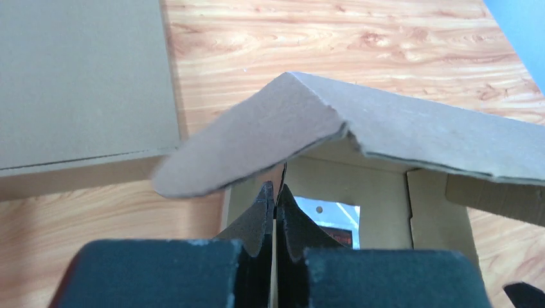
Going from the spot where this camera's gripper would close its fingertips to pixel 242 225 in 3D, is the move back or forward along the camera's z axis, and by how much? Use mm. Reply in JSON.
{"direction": "back", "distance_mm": 60}

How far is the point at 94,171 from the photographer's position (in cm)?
22.2

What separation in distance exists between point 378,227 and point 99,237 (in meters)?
0.293

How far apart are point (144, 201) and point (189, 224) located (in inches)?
1.93

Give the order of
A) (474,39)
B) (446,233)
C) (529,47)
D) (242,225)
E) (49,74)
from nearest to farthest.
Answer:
(242,225)
(49,74)
(446,233)
(474,39)
(529,47)

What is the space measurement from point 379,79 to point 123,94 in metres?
0.351

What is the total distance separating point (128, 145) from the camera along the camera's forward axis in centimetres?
22.1

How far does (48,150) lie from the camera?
0.669 feet

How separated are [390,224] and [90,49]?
363mm

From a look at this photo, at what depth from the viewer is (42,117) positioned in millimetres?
210

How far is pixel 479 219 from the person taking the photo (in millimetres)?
380

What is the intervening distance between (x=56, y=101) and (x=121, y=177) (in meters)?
0.078

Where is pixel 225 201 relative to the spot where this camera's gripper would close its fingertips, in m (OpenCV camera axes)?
(-0.049, 0.026, 0.123)

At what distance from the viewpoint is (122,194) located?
0.264 m

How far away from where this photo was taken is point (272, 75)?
1.210ft

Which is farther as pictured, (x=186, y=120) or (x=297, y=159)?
(x=297, y=159)

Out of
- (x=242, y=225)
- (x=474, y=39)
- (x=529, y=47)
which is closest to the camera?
(x=242, y=225)

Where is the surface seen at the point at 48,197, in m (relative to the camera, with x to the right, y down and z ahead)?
(-0.205, 0.037, 0.246)

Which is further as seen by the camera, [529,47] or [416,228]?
[529,47]

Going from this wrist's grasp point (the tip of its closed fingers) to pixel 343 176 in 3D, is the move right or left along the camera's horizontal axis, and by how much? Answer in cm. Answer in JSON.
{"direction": "right", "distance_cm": 8.2}

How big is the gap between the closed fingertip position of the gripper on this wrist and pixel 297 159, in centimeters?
18.6

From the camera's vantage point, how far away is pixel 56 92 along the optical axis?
0.220 m

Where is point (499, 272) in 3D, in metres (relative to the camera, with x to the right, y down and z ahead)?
(0.287, 0.150, 0.356)

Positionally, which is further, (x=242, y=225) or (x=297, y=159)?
(x=297, y=159)

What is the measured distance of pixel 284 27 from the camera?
1.335 ft

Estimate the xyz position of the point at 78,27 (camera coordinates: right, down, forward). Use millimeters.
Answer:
(-179, -116, 247)

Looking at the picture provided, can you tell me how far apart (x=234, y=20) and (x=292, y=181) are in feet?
0.791
